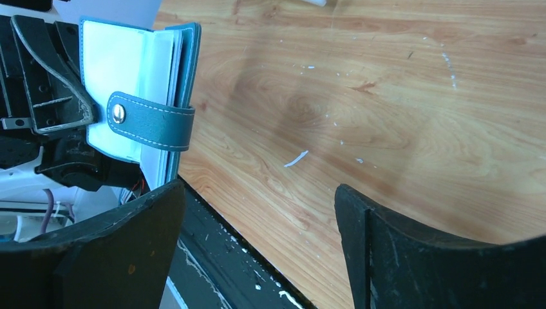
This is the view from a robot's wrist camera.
Is the small stitched strap seen at (156, 125) less than 0.17 m from the gripper's fingertips? Answer: Yep.
